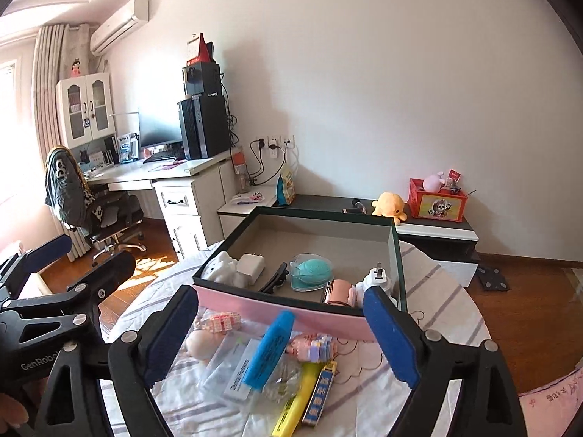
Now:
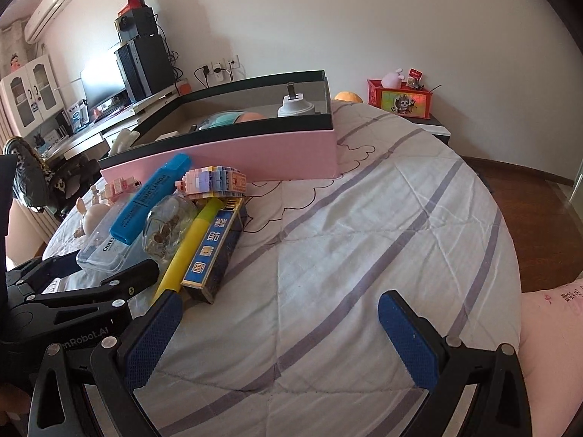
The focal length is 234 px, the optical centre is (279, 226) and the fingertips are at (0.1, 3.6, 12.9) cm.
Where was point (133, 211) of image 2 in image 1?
[262, 368]
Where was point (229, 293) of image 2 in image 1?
[326, 423]
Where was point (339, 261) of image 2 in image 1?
[392, 409]
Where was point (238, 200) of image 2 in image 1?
[334, 363]
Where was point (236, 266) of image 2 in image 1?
[330, 406]
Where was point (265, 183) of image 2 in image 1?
[347, 341]
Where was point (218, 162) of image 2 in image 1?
[315, 324]
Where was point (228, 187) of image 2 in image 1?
[330, 356]
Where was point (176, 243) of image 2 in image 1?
[294, 394]
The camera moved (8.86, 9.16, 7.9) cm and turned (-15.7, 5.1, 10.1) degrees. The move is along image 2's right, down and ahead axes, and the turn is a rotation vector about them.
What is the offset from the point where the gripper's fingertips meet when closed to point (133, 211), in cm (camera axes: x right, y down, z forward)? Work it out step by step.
Match in image 1: (262, 368)
Lens distortion: too large to triangulate
Depth ≈ 14.5 cm
Right of the camera ≈ -10.5 cm
Down from the camera ≈ -1.1 cm
From the fingertips = (right, down, depth) - fingertips = (-10.5, -1.1, 14.5) - (0.1, 3.6, 12.9) = (-10.6, -4.7, 1.6) cm
If I closed now, would that point be between the fingertips? no
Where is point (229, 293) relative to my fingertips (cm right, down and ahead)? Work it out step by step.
Match in image 1: (326, 423)
Lens distortion: too large to triangulate
Depth ≈ 13.4 cm
Right of the camera ≈ -3.0 cm
Down from the camera ≈ 4.0 cm
From the fingertips = (right, down, depth) - fingertips = (-3.0, 4.0, 13.4) - (0.1, 3.6, 12.9) = (-3.1, 0.4, 0.5) cm
If I closed now, would that point be between the fingertips? maybe
